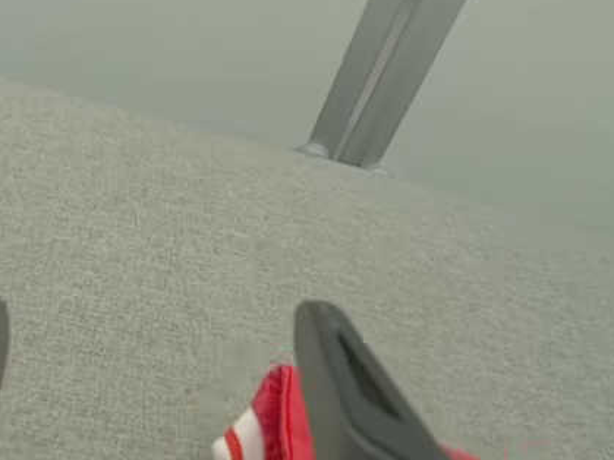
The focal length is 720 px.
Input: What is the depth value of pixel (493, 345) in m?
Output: roughly 0.318 metres
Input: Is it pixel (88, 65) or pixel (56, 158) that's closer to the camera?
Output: pixel (56, 158)
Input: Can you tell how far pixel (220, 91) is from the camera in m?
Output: roughly 0.717 metres
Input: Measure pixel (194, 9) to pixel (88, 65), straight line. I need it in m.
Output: roughly 0.114 metres
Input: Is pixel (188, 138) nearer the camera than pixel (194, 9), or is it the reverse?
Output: pixel (188, 138)
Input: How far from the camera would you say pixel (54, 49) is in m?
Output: roughly 0.667 metres
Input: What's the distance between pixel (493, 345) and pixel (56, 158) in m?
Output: roughly 0.205 metres
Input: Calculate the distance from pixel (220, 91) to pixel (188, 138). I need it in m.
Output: roughly 0.332 metres
